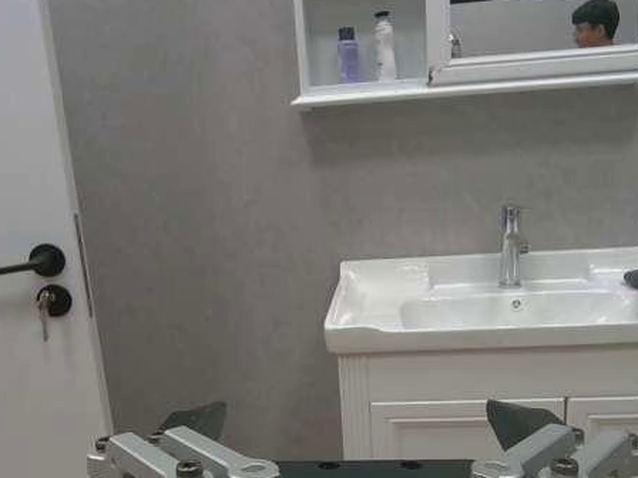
[request] What's the range from the camera to the white bottle @ (385, 47), in feet?
[reply] 4.1 feet.
[request] At what distance from the camera does point (534, 194) appear, in feet?
[reply] 4.3 feet.
[request] Work out how far the cabinet @ (361, 88) is from the camera's viewpoint. Use feet.
[reply] 4.0 feet.
[request] Which is nearest the camera out of point (537, 263) and point (66, 406)?
[reply] Point (66, 406).
